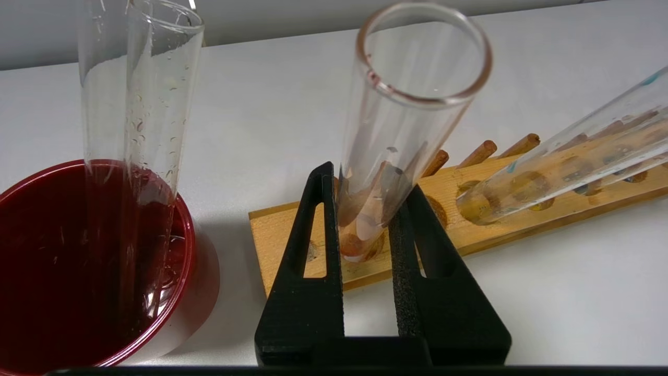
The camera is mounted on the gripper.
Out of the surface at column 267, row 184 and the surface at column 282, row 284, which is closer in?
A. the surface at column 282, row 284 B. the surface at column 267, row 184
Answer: A.
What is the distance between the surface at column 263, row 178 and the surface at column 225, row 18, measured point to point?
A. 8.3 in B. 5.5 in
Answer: B.
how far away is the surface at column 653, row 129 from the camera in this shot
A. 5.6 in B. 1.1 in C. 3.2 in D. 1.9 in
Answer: C.
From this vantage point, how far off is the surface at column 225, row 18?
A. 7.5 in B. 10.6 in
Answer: B.
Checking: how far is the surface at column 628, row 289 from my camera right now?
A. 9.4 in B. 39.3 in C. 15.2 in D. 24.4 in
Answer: A.
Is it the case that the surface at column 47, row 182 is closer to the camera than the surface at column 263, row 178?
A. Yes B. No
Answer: A.
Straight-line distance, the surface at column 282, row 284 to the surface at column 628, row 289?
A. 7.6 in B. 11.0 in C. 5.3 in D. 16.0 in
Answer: B.
